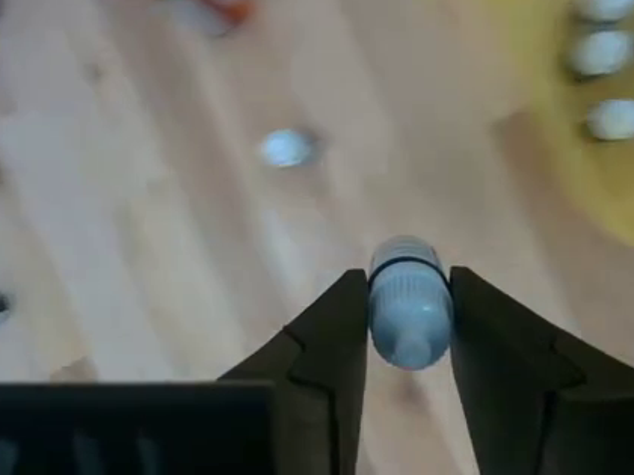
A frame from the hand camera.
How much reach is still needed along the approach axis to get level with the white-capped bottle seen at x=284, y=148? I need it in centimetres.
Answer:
Looks like 12.7 cm.
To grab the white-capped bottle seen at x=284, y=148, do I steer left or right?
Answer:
Left, as far as I can tell.
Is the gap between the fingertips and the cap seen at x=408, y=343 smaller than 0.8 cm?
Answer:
no
